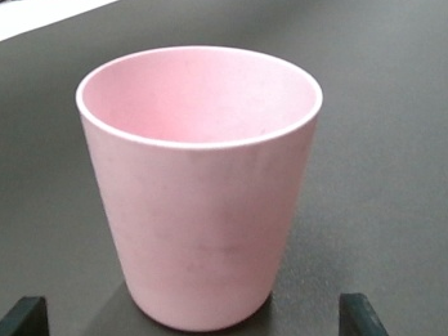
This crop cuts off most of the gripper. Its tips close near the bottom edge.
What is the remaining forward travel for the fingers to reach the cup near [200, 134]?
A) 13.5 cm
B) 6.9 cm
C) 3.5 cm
C)
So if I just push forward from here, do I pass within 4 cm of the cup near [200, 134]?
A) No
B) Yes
A)
